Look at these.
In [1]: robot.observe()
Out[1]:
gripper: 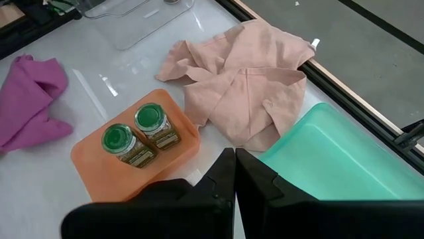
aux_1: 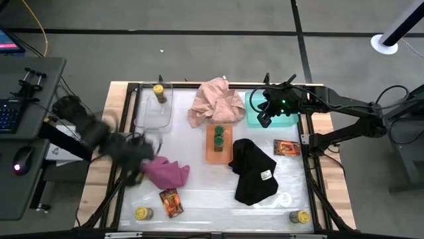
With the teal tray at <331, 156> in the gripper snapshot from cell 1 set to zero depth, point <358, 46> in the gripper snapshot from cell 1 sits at 1.112 m.
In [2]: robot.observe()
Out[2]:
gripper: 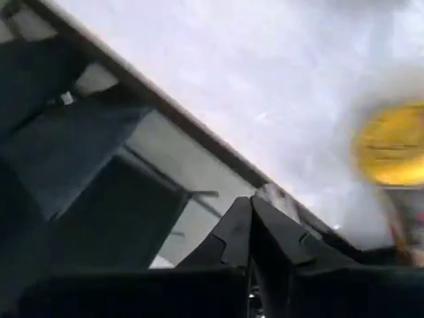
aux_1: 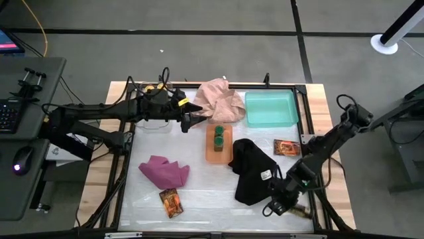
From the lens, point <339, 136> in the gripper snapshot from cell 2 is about 0.186 m away.
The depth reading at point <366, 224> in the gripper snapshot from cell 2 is 0.236 m.
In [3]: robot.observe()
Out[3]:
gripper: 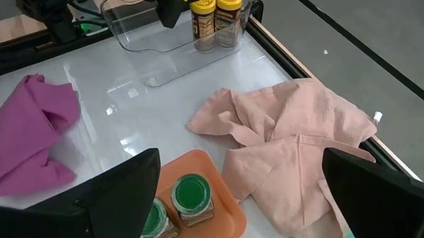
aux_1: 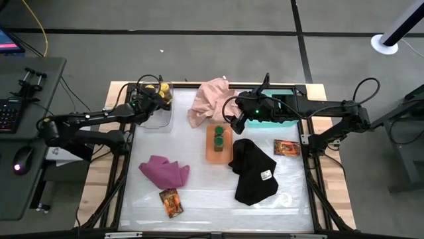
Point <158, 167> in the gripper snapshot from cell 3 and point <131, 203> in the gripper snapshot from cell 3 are 0.026 m apart.
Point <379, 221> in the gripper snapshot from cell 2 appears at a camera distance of 0.228 m.
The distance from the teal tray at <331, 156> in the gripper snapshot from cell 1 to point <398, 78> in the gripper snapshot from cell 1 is 1.437 m.
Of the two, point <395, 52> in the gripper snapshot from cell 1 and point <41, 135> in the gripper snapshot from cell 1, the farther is point <395, 52> in the gripper snapshot from cell 1.
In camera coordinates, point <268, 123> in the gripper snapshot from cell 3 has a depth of 0.400 m.
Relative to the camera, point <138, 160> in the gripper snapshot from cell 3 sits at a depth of 0.089 m.
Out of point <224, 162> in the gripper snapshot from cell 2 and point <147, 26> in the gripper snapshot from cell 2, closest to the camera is point <147, 26> in the gripper snapshot from cell 2.
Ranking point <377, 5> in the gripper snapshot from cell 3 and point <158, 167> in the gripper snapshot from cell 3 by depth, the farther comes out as point <377, 5> in the gripper snapshot from cell 3.
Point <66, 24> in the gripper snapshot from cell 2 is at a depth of 0.212 m.
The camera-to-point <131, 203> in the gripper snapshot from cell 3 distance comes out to 0.079 m.
